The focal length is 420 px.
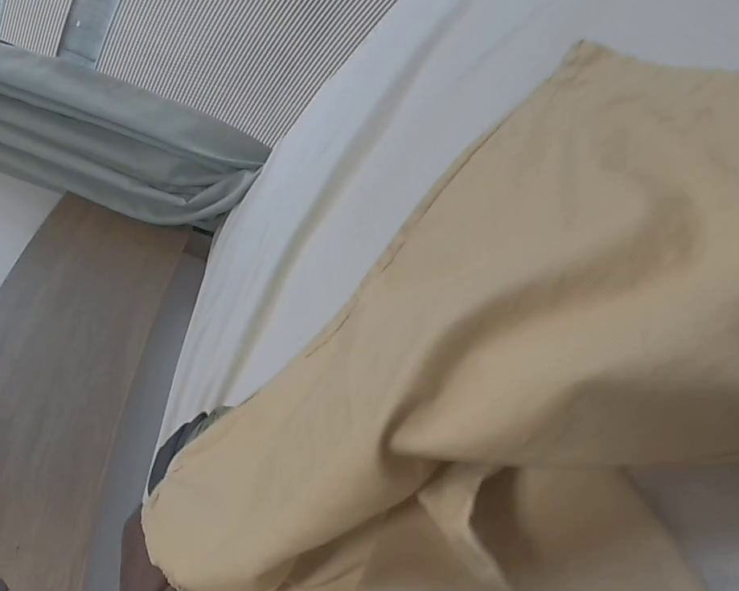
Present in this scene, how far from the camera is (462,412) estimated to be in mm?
98

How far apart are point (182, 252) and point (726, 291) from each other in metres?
1.284

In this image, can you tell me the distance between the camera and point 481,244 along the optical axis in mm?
215

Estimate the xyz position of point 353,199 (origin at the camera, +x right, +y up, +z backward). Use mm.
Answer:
(-15, 91, -400)

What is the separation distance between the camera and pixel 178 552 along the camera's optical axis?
0.199 m

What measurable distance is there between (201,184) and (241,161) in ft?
0.417

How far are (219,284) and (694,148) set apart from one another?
83.8cm

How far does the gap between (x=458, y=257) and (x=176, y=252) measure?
1130 millimetres

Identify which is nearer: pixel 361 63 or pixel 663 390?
pixel 663 390

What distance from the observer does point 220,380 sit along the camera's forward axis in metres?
0.514

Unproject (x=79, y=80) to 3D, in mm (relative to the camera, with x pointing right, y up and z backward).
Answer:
(-733, 584, -929)

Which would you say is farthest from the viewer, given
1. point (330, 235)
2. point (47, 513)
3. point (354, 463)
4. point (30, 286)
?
point (30, 286)

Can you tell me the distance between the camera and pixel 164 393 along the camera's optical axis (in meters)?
0.923

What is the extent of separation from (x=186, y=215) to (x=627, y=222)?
3.938 ft

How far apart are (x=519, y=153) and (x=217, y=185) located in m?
1.076

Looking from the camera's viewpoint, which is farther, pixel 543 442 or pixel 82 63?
pixel 82 63

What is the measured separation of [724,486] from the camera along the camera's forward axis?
0.266 feet

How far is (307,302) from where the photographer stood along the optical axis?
0.380 metres

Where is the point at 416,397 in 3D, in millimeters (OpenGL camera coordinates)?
(12, -26, -106)

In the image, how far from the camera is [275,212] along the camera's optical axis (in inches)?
26.93

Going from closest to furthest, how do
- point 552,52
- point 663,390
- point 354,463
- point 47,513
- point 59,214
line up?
point 663,390 → point 354,463 → point 552,52 → point 47,513 → point 59,214

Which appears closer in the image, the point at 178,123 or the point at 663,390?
the point at 663,390

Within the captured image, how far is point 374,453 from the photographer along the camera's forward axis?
10.5cm
